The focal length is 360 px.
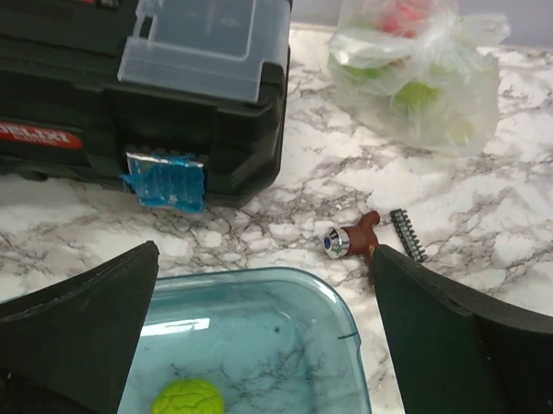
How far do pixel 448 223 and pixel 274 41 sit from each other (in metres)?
0.360

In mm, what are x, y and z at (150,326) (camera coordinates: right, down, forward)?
(-138, 132, 392)

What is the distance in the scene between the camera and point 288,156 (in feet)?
1.622

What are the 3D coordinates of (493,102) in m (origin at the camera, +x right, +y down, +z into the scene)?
(0.277, -0.134, 0.454)

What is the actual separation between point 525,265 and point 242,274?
417 millimetres

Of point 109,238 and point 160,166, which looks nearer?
point 160,166

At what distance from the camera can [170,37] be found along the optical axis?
0.901 ft

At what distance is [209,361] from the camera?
0.391 metres

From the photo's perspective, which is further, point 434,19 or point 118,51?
point 434,19

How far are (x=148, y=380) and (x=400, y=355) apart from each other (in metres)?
0.339

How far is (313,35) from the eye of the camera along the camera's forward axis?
578 mm

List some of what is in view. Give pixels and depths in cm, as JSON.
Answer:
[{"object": "fake fruits", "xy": [413, 95], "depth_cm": 46.9}]

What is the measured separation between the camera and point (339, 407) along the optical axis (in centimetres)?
35.7

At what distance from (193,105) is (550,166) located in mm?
593

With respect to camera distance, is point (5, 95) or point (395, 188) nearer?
point (5, 95)

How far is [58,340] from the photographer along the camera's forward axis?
84mm

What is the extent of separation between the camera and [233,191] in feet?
1.107

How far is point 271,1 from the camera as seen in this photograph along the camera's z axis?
30.3cm
